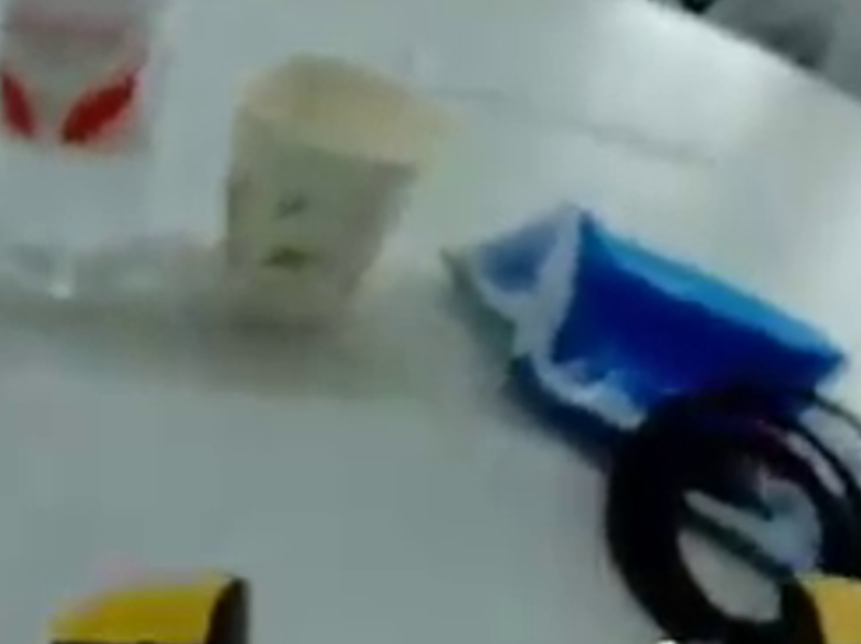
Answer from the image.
Q1. Which is closer to where the photo was taken from, the blue tissue pack or the paper cup?
A1. The closer one is the paper cup.

Q2. Planning a pinch grasp on the paper cup: how wide is it? Roughly is fine.
A2. I'd say 6 centimetres.

Q3. Need the paper cup's length. Roughly is fine.
A3. About 9 centimetres.

